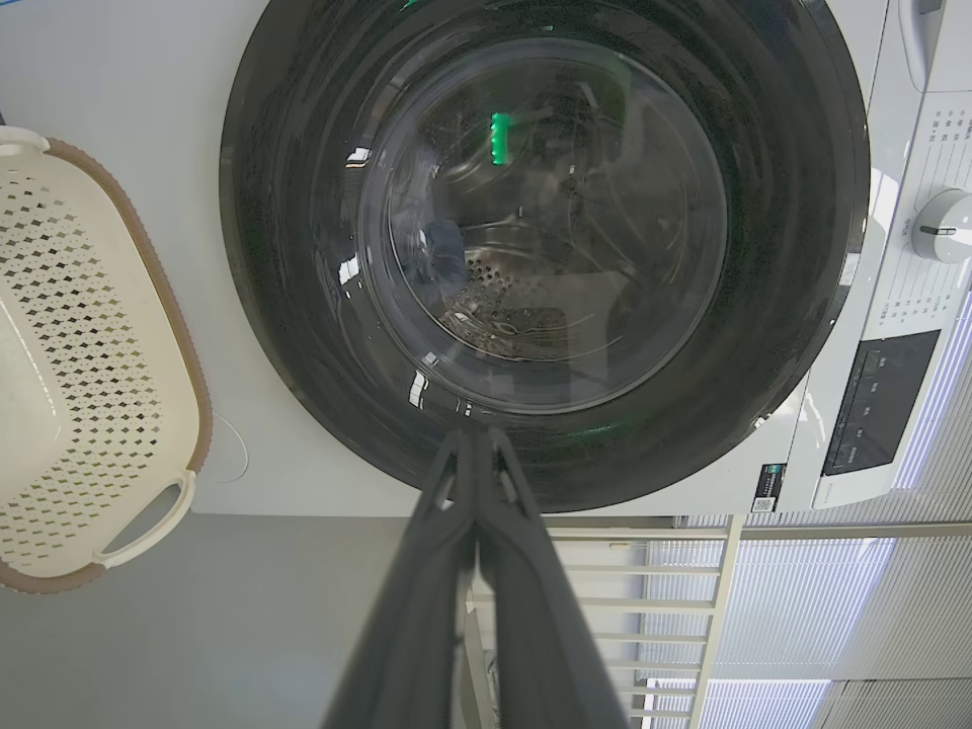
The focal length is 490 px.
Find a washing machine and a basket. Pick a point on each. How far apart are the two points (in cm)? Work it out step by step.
Washing machine: at (518, 216), depth: about 41.7 cm
Basket: at (28, 411), depth: about 42.5 cm
Gap across the image: about 46.3 cm
Depth gap = 42.5 - 41.7 = 0.8 cm
Total distance = sqrt(gap across the image^2 + depth gap^2) = sqrt(46.3^2 + 0.8^2) = 46.3 cm
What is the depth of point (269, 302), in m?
0.393
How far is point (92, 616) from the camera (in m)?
0.482
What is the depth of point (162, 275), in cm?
41.9
